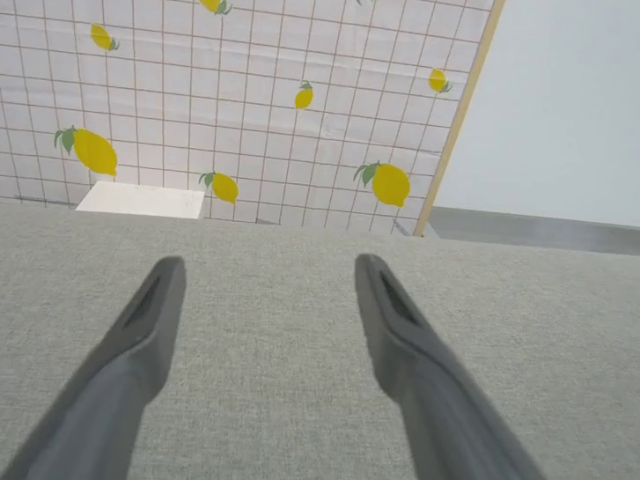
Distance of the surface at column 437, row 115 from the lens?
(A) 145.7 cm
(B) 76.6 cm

(B)

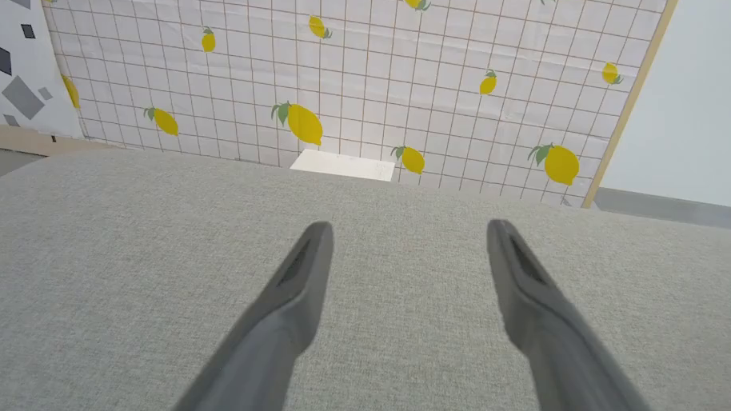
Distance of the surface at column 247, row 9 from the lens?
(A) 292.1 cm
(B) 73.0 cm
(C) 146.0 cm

(B)

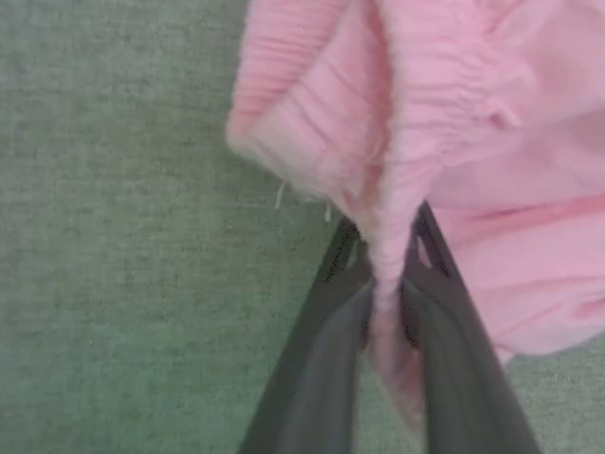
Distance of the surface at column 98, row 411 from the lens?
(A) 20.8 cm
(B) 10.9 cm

(B)

